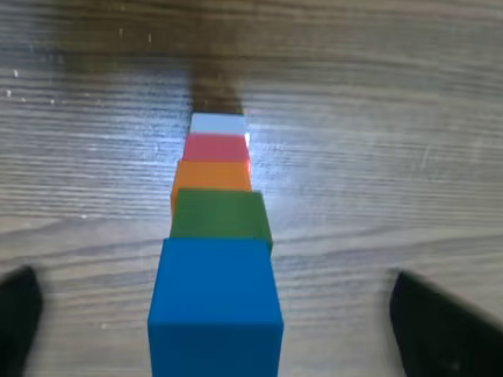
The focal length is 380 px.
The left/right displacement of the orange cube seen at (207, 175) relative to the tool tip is 3mm left.
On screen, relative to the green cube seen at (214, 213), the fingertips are lower.
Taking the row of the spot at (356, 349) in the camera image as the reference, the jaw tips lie above it.
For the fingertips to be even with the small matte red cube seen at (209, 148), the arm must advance 62mm.
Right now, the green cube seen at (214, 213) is 20mm from the gripper tips.
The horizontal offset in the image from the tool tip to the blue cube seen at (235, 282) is 5mm right.
